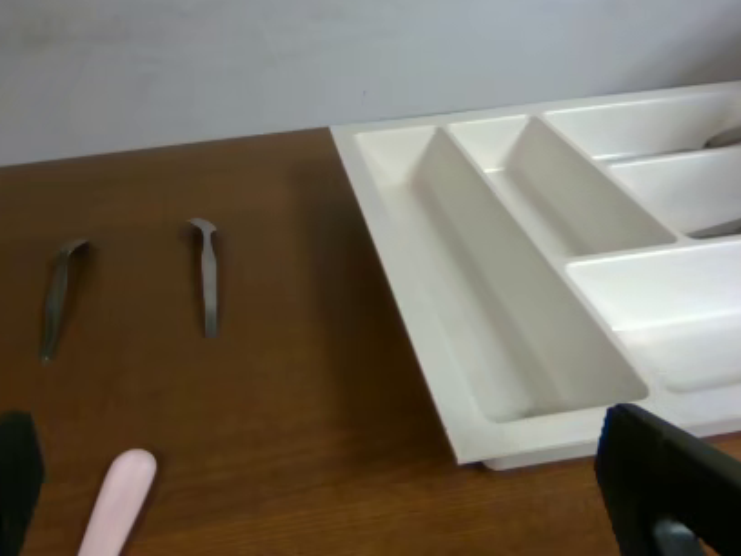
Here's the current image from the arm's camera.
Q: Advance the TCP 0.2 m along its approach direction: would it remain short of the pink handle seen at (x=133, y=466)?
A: nope
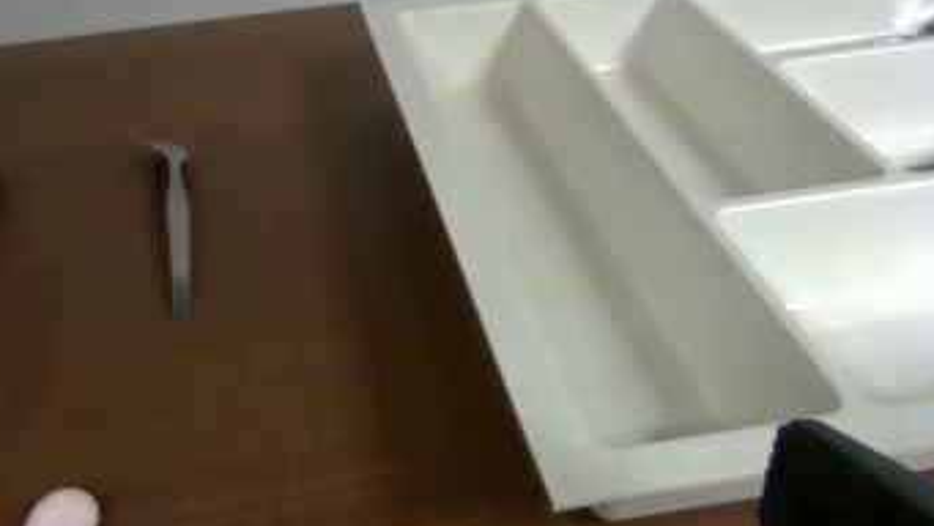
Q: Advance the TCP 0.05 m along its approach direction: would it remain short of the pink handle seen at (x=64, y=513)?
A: yep
